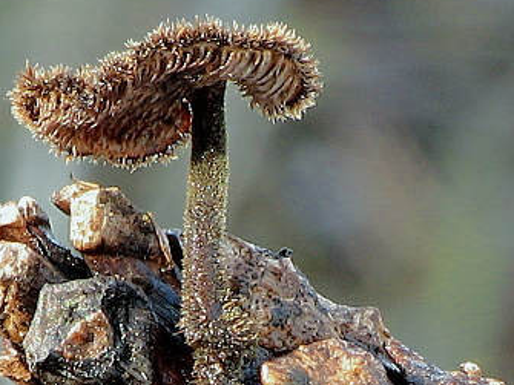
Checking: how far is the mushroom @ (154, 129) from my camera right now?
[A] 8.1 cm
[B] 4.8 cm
[A] 8.1 cm
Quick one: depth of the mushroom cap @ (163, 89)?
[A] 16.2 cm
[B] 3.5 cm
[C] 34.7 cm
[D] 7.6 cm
[D] 7.6 cm
